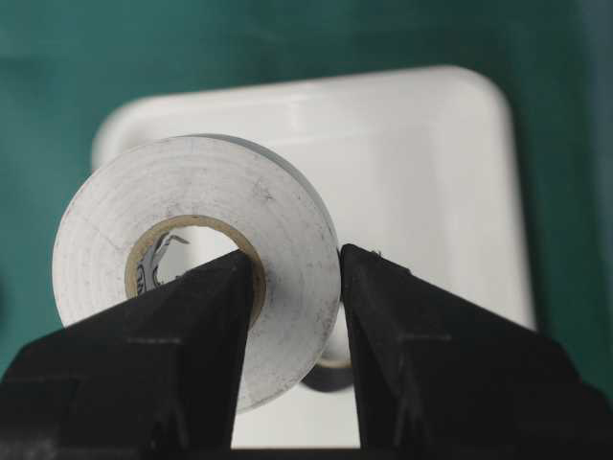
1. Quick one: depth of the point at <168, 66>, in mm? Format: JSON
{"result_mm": 352}
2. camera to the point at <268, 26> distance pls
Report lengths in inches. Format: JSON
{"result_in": 14.2}
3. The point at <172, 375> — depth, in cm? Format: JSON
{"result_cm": 8.7}
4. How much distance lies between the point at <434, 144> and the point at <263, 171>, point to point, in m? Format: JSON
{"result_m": 0.257}
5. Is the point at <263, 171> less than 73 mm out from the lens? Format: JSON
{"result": false}
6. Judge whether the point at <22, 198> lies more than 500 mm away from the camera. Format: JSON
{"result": false}
